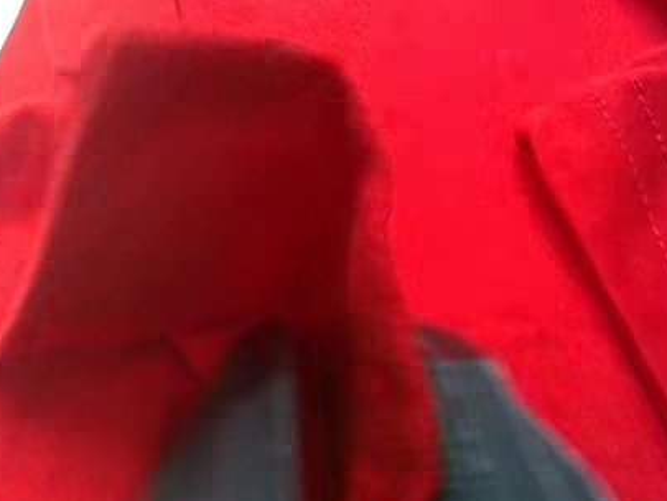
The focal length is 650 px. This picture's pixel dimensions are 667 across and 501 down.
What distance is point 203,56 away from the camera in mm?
62

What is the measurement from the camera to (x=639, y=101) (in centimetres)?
12.0

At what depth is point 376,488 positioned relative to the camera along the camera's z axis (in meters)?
0.07

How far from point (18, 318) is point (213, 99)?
43 mm

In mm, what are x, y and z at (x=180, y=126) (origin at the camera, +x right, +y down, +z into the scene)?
(-15, -12, 64)

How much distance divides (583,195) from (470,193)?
1.8 centimetres

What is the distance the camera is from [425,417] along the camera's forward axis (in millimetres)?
65

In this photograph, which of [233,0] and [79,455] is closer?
[79,455]

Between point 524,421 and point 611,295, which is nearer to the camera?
point 524,421

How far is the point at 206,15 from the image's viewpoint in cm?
13.2

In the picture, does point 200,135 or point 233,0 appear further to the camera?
point 233,0

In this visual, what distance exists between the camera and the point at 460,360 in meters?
0.07

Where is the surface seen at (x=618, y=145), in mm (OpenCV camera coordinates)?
(48, -18, 117)

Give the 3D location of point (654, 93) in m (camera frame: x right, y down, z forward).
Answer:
(0.055, -0.027, 0.119)

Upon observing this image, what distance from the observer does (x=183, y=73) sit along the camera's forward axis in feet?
0.20

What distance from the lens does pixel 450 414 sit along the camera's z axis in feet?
0.21

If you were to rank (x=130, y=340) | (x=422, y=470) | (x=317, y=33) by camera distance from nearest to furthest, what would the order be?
(x=422, y=470) → (x=130, y=340) → (x=317, y=33)

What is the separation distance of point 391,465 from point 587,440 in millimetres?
38

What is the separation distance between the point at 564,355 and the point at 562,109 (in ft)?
0.16

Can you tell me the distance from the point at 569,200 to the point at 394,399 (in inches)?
2.35

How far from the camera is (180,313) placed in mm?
86

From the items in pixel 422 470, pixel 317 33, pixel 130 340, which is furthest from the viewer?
pixel 317 33

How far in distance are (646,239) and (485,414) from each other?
0.06 meters
